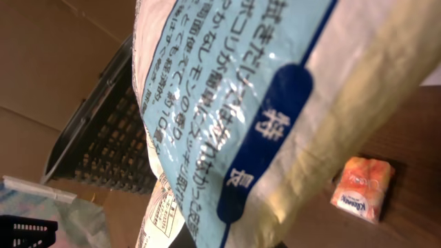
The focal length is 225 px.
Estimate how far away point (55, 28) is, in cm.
72.6
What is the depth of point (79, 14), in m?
0.75
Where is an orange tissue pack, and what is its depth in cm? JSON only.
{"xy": [363, 187], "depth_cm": 27.3}
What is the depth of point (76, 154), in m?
0.46
